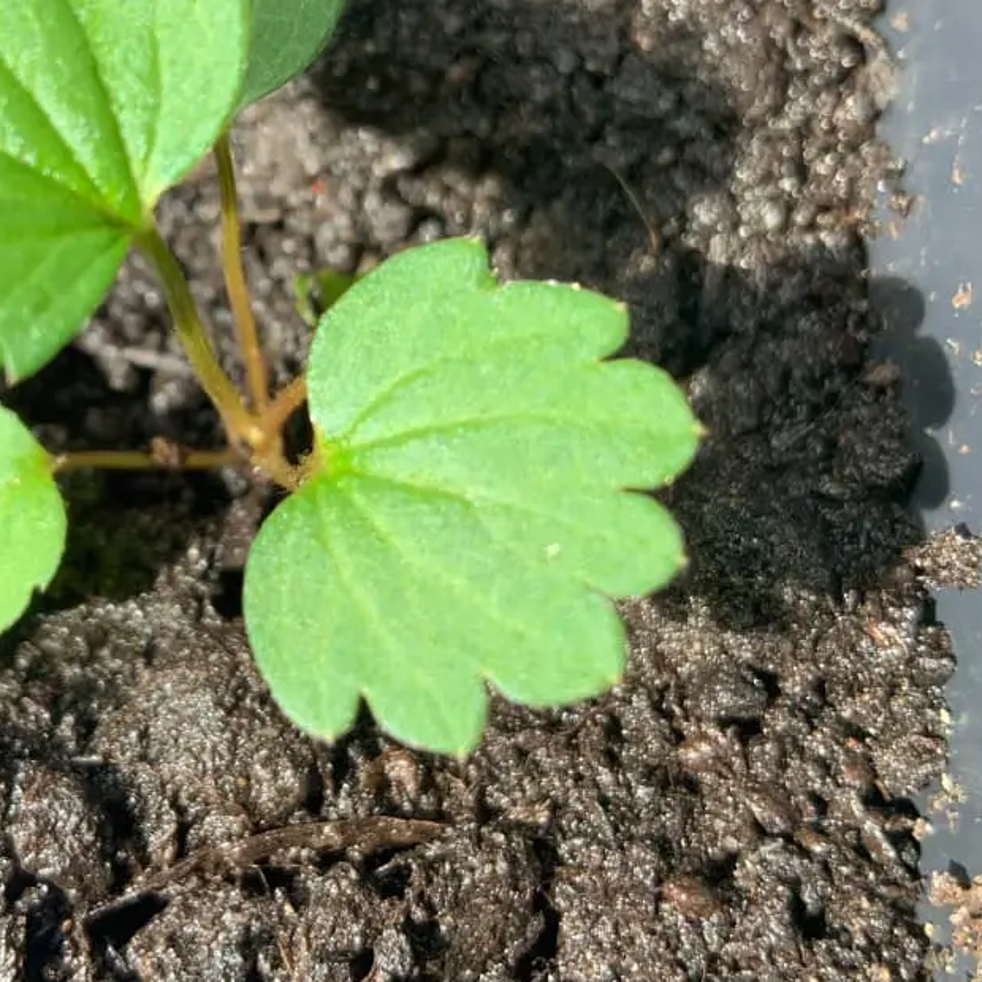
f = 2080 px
est. distance pixel (564, 819) to the small twig at pixel (274, 849):
12 millimetres
viewer distance to the young plant:
81 millimetres
depth to the small twig at pixel (274, 849):
88 millimetres
the plant stem at pixel (238, 279) distance from the young plant at pixel (21, 228):
13 millimetres
dist pixel (624, 770) to pixel (466, 373):
19 millimetres
range to the plant stem at pixel (238, 279):
92 millimetres
pixel (564, 819) depth estimate:
87 millimetres
